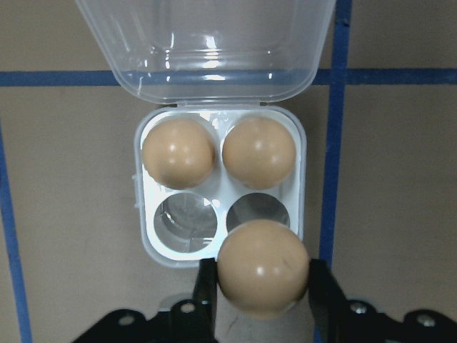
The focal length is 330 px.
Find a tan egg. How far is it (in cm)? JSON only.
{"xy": [259, 146], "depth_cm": 16.9}
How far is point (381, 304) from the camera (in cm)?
24.7
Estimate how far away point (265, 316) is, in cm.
14.1
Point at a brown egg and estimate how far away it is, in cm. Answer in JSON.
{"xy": [262, 259], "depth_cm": 13.8}
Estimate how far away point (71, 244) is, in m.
0.248
